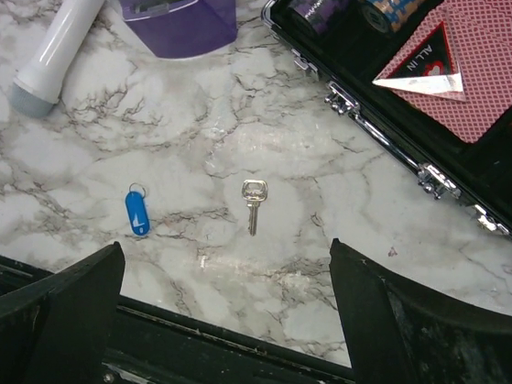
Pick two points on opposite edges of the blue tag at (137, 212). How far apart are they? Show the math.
Actual size ≈ 4.8 cm
Edges: (132, 191), (143, 235)
Size in pixels = √((143 - 132)² + (235 - 191)²) = 45 px
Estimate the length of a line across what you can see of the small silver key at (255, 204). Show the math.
Actual size ≈ 5.2 cm
Edges: (255, 180), (255, 235)
Size in pixels = 235 - 180 = 55 px
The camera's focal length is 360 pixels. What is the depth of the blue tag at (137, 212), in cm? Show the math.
Depth = focal length × actual size / size in pixels = 360 × 4.8 / 45 = 38.4 cm
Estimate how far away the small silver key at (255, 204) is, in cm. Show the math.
Depth = focal length × actual size / size in pixels = 360 × 5.2 / 55 = 34.0 cm
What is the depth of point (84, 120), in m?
0.414
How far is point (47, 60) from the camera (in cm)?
38.6
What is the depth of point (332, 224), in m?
0.320
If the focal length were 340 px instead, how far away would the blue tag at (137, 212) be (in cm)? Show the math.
Depth = focal length × actual size / size in pixels = 340 × 4.8 / 45 = 36.3 cm
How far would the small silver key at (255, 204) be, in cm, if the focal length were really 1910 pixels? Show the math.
Depth = focal length × actual size / size in pixels = 1910 × 5.2 / 55 = 180.6 cm
